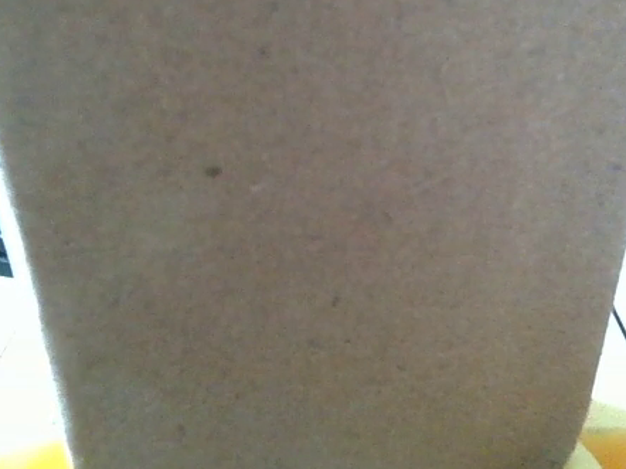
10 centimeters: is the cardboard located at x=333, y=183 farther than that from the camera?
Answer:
no
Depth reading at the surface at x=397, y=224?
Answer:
5.0 centimeters
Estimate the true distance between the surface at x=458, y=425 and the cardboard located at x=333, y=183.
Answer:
3.2 centimeters
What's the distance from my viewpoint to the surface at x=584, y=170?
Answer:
5.0 centimeters
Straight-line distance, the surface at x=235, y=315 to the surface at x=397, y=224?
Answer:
1.7 centimeters
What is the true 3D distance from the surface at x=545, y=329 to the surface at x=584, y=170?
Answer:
1.7 centimeters
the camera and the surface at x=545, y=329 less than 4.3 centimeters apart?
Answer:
no
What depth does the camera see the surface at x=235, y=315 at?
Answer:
5.1 centimeters
